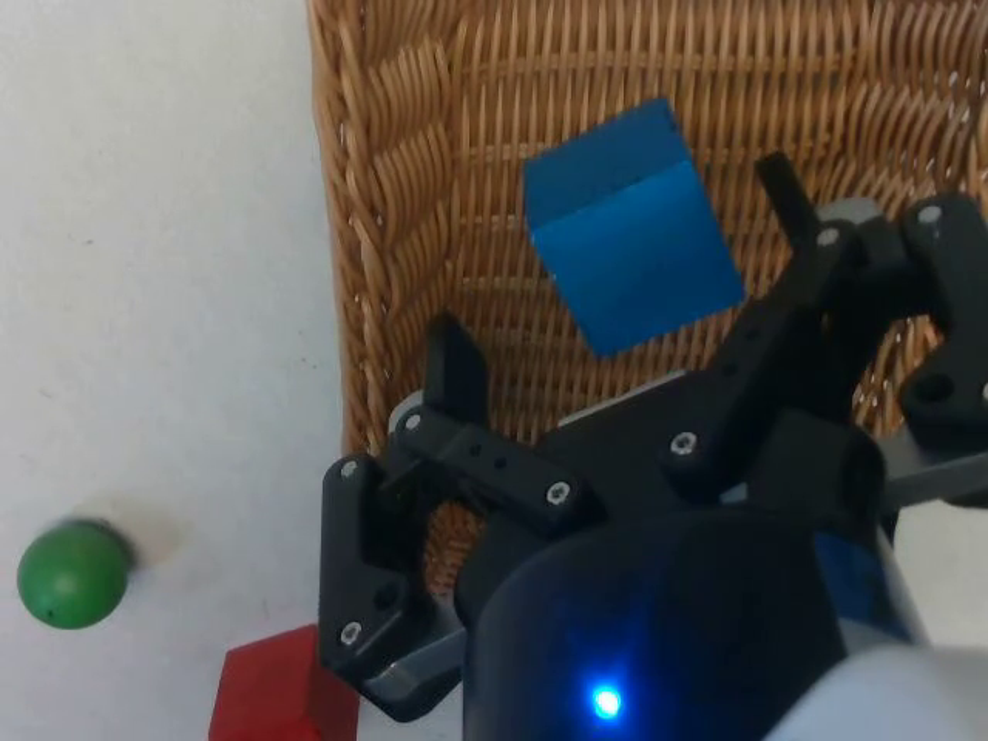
Q1. Looking at the green ball, how wide is it? Give it in metres.
A1. 0.043

Q2. Of the two, the wicker basket and the red cube, which one is farther back?
A2. red cube

